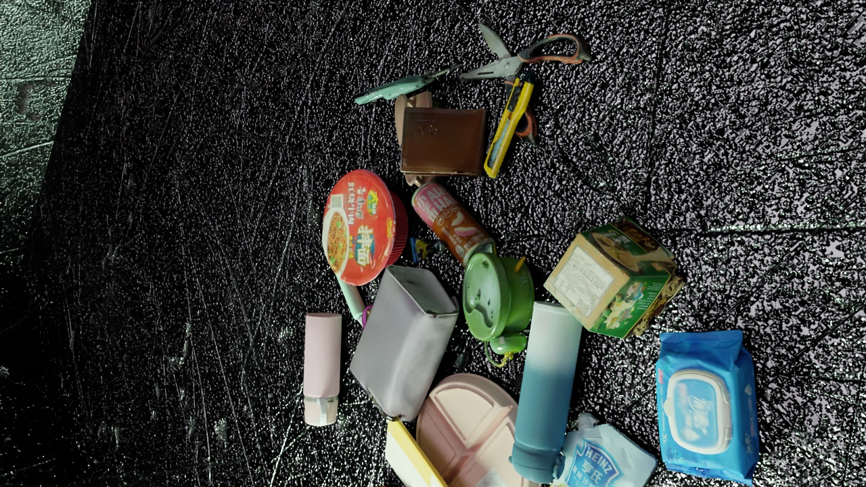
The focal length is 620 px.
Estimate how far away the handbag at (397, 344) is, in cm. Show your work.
Edge pixels: (433, 273), (381, 412)
True size across the line of sight ≈ 22.6 cm
Apparent size = √((433 - 381)² + (412 - 273)²) = 148 px
Distance = focal length × true size / apparent size = 620 × 22.6 / 148 = 94.7 cm
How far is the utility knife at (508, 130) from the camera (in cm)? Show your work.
Edge pixels: (530, 72), (490, 177)
True size across the line of sight ≈ 15.3 cm
Apparent size = √((530 - 490)² + (177 - 72)²) = 112 px
Distance = focal length × true size / apparent size = 620 × 15.3 / 112 = 84.7 cm
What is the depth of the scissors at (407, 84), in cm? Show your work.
Edge pixels: (354, 101), (462, 65)
True size across the line of sight ≈ 17.6 cm
Apparent size = √((462 - 354)² + (101 - 65)²) = 114 px
Distance = focal length × true size / apparent size = 620 × 17.6 / 114 = 95.7 cm
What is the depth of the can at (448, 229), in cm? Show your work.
Edge pixels: (428, 182), (490, 252)
True size across the line of sight ≈ 13.7 cm
Apparent size = √((490 - 428)² + (252 - 182)²) = 94 px
Distance = focal length × true size / apparent size = 620 × 13.7 / 94 = 90.4 cm
